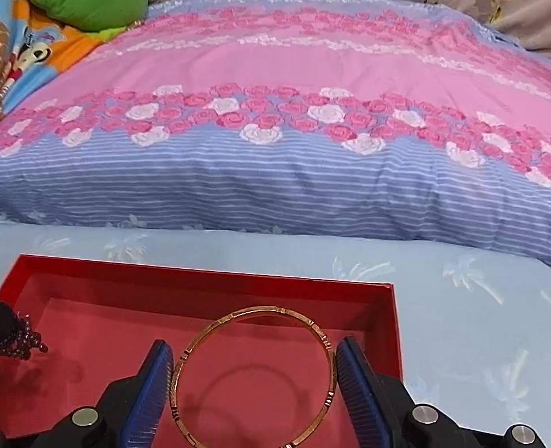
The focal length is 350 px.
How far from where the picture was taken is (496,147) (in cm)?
31.7

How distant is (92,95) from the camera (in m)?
0.404

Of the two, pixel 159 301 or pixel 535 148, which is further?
pixel 535 148

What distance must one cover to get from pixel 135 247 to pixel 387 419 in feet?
0.781

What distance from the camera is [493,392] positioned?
0.171 meters

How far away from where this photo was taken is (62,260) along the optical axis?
0.194 metres

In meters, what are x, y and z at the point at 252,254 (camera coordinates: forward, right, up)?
(0.257, -0.017, -0.022)

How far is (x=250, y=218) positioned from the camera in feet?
0.995

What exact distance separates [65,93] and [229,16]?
1.373 ft

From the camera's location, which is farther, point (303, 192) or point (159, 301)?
point (303, 192)

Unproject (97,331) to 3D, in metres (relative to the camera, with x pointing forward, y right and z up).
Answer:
(0.207, -0.119, -0.070)

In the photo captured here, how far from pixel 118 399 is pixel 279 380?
0.411ft

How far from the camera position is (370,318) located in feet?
0.641

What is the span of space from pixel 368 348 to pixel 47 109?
0.478 m

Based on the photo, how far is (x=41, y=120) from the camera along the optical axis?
373 mm

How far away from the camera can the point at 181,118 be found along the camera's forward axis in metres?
0.340

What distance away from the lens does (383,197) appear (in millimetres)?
279

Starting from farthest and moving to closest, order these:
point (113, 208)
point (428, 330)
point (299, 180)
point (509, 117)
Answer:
1. point (509, 117)
2. point (113, 208)
3. point (299, 180)
4. point (428, 330)

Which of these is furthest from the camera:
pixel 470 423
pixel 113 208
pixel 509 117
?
pixel 509 117

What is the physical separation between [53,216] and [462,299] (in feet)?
1.293

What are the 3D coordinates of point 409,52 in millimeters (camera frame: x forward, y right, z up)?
(523, 230, 296)

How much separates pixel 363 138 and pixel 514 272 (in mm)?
175

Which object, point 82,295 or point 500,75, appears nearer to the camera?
point 82,295
